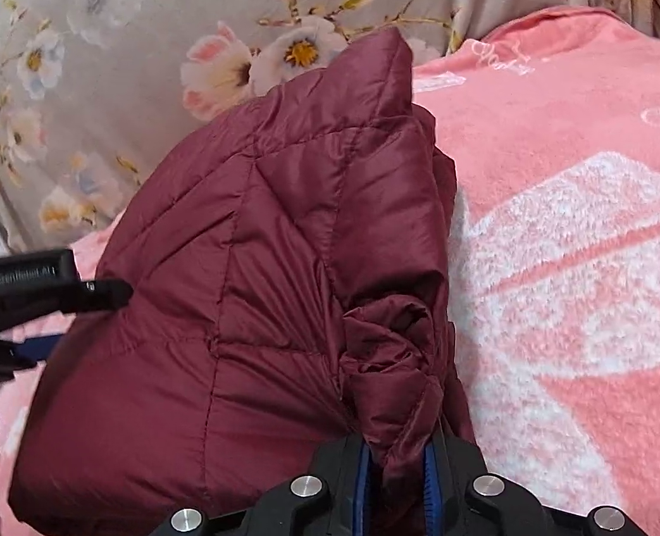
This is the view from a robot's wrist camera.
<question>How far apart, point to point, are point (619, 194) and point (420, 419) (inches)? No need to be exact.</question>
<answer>about 7 inches</answer>
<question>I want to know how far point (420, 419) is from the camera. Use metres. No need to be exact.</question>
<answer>about 0.09 metres</answer>
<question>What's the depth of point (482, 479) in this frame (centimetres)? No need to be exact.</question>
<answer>about 7 centimetres</answer>
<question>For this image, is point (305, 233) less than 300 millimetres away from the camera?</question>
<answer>yes</answer>
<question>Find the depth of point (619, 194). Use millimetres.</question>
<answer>about 170 millimetres</answer>
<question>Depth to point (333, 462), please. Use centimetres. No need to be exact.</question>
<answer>about 8 centimetres</answer>
